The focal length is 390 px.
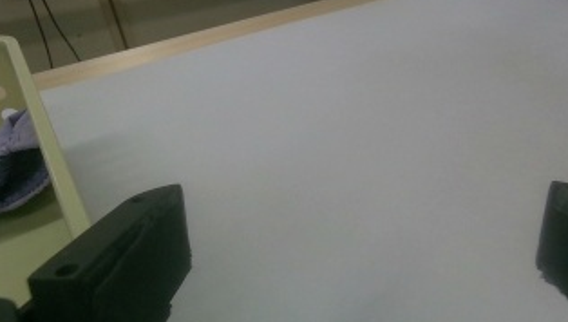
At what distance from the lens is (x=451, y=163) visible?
0.854 feet

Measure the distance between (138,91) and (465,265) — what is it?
30.3 cm

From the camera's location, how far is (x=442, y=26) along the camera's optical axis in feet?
1.48

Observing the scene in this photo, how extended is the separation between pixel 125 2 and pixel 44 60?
12.33 inches

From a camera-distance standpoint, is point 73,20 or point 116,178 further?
point 73,20

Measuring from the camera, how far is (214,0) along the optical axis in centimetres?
152.7

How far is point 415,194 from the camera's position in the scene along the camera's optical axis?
0.24 m

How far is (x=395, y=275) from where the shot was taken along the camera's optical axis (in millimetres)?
195

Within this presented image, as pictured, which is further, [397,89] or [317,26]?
[317,26]

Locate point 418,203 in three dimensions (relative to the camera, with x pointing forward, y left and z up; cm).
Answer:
(23.3, -8.3, -2.6)

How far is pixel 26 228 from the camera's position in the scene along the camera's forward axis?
0.771 feet

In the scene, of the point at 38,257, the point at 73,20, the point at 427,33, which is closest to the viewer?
the point at 38,257

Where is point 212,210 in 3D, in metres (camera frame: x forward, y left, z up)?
(0.242, 0.042, -0.030)

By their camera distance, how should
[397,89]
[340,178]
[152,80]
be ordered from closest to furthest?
[340,178]
[397,89]
[152,80]

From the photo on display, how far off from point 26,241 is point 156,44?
1.076 feet

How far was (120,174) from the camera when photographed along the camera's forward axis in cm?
27.4

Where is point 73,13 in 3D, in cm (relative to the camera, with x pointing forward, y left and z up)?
(129.9, 64.7, 45.5)

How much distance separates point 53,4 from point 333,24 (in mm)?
1124

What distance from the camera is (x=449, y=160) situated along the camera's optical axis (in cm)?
26.4

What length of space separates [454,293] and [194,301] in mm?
128

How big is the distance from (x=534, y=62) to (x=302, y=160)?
0.27 metres

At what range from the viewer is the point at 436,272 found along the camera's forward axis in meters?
0.20

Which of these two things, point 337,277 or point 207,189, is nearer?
point 337,277
